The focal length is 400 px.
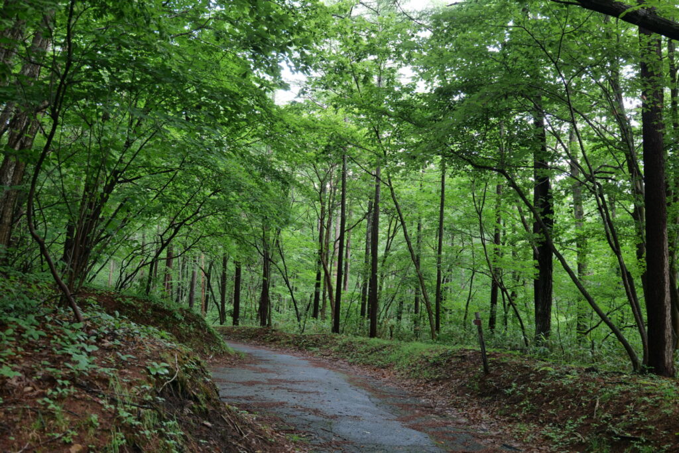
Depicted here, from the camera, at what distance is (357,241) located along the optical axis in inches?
1185

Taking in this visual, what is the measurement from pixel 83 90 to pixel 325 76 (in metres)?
11.0

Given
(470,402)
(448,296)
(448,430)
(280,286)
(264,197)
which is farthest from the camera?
(280,286)

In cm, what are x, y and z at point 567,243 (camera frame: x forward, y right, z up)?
(1105, 629, -47)

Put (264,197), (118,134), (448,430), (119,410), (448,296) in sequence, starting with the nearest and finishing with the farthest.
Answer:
(119,410) → (118,134) → (448,430) → (264,197) → (448,296)

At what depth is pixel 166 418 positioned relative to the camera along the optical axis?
3650 millimetres

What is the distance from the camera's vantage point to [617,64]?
24.1 feet

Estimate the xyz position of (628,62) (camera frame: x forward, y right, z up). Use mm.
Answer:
(7359, 5293, 3014)

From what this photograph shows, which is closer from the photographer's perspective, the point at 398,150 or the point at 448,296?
the point at 398,150

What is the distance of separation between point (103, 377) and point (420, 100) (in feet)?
31.8

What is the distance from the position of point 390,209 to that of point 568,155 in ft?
46.7

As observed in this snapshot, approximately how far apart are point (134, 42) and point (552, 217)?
10827 mm

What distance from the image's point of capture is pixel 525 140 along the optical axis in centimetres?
962

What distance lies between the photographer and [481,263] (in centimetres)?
1692

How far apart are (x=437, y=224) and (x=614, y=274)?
8.74 m

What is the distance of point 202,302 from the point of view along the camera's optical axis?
33.9 metres

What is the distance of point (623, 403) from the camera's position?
6.09 m

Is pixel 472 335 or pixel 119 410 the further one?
pixel 472 335

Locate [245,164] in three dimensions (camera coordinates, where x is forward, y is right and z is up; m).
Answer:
(10.19, -2.40, 1.56)

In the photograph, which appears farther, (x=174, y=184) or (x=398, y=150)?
(x=398, y=150)

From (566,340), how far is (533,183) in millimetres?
5594

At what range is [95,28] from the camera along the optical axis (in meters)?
4.82

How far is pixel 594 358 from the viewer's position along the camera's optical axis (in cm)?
1038
